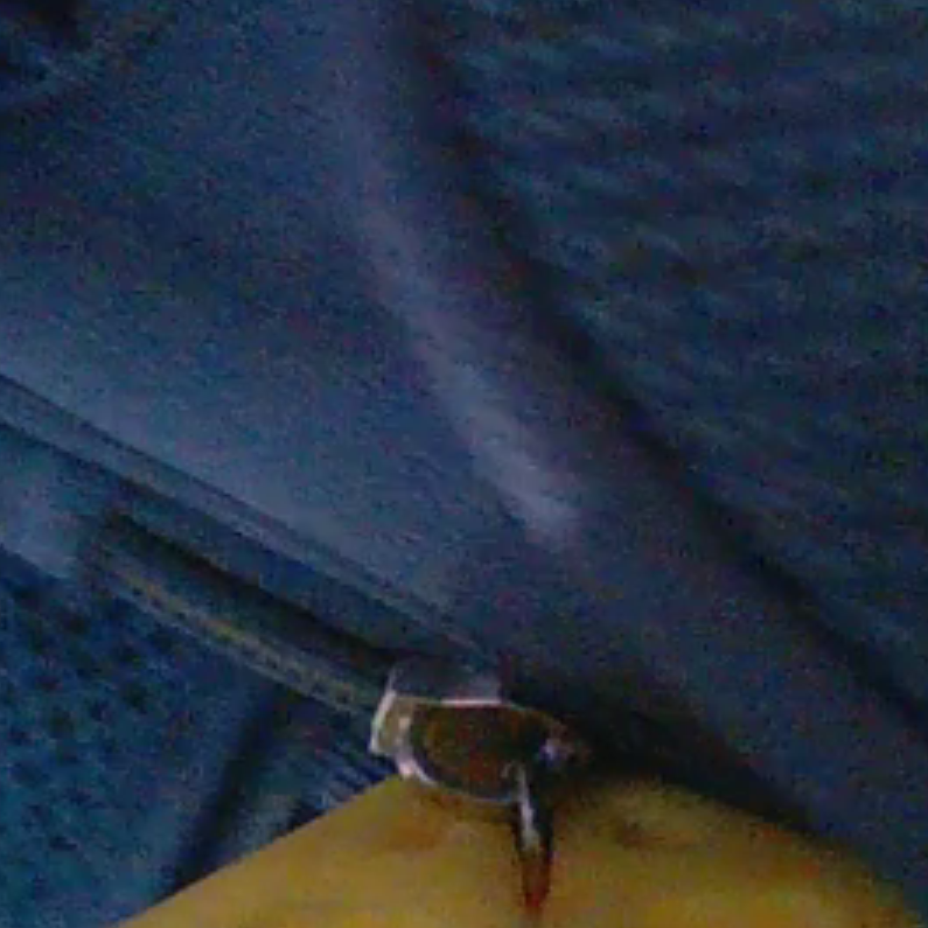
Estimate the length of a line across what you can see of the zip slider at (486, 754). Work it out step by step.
Physical span ~ 1.3 cm
Edge pixels: (398, 666), (549, 817)
Span in the image = sqrt((549 - 398)**2 + (817 - 666)**2) = 214 px
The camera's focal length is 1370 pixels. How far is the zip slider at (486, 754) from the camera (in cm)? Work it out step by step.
Distance from the camera = focal length * physical span / span in the image = 1370 * 1.3 / 214 = 8.3 cm
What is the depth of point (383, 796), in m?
0.084
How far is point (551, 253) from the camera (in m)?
0.064
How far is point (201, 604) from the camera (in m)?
0.090
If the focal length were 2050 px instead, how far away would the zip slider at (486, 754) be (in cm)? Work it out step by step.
Distance from the camera = focal length * physical span / span in the image = 2050 * 1.3 / 214 = 12.5 cm
